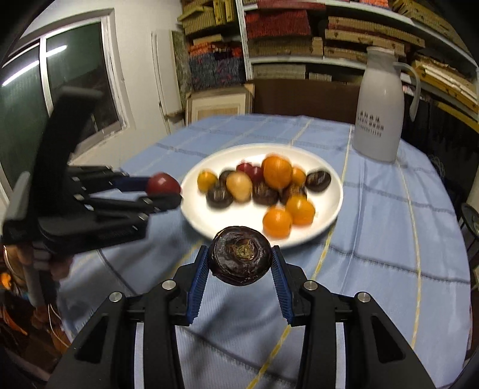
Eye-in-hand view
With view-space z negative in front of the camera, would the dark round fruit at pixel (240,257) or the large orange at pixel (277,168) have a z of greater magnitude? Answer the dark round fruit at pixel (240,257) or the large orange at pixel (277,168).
the large orange

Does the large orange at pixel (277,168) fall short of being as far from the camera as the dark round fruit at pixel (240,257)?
no

